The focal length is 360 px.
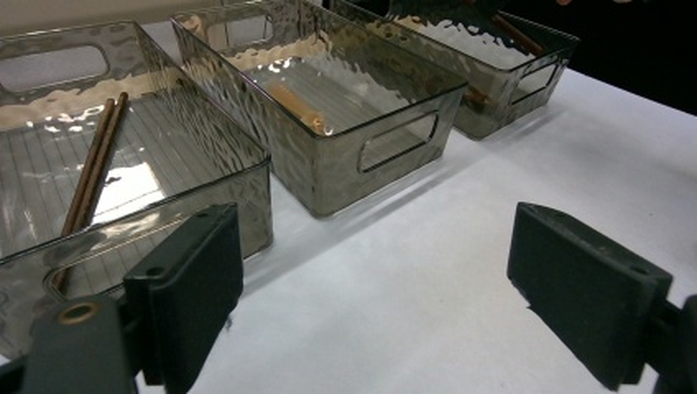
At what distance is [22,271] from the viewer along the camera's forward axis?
14.8cm

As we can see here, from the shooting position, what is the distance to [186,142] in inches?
12.84

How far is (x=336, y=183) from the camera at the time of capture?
0.255 m

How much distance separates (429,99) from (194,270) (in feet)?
0.766

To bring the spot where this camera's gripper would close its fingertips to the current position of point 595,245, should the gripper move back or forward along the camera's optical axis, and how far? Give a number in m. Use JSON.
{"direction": "back", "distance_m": 0.042}

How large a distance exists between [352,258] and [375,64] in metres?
0.218

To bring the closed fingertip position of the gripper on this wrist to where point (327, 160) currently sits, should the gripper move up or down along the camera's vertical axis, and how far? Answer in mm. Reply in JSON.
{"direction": "up", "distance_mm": 32}

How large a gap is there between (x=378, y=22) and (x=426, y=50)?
2.93 inches

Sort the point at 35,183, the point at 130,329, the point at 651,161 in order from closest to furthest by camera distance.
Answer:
1. the point at 130,329
2. the point at 35,183
3. the point at 651,161

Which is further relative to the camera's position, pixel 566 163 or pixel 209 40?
pixel 209 40

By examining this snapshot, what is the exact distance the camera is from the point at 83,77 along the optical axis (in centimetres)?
33.9

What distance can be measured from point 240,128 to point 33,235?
0.539 feet

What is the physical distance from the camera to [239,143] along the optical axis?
0.234 metres

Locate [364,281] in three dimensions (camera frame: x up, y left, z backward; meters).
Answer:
(-0.056, -0.010, -0.237)

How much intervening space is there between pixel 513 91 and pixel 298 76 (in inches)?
9.71

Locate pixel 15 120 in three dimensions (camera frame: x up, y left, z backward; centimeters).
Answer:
(7.0, 30.4, -32.4)

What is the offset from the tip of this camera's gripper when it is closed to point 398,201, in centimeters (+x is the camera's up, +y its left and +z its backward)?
(0.5, -3.2, -18.2)

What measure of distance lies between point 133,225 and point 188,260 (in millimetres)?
120

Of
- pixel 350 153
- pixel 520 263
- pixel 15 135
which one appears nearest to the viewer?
pixel 520 263

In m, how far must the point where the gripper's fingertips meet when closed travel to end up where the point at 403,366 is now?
0.124

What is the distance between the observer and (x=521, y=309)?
22.9 centimetres

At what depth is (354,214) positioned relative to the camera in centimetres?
28.1

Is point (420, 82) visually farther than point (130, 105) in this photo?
No

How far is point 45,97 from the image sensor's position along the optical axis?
0.330 m

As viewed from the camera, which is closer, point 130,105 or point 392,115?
point 392,115

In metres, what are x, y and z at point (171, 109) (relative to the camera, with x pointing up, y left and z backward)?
(0.088, 0.175, -0.351)

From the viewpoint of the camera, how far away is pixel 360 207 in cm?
28.6
